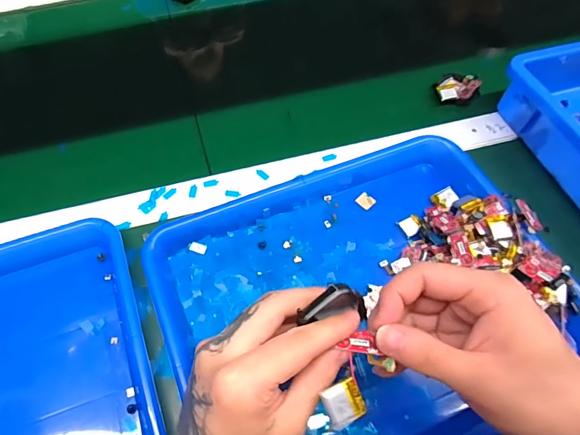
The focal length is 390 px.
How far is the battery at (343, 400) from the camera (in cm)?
20.8
